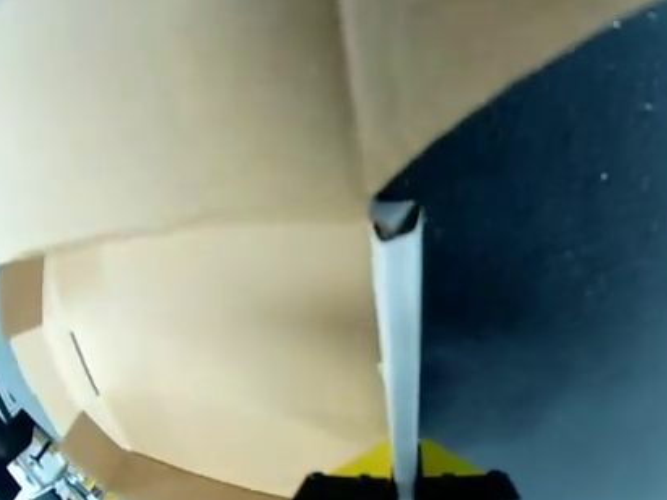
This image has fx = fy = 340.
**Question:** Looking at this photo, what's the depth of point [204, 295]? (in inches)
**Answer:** 4.5 in.

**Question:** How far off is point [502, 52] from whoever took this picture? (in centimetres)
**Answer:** About 6.4 cm.

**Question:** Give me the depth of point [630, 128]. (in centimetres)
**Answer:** Looks like 5.7 cm.

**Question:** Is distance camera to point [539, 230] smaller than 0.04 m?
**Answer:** no

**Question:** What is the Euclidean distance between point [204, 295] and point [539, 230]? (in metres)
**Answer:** Just about 0.107 m.

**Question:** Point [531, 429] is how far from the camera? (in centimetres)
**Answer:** It's about 8.7 cm away.

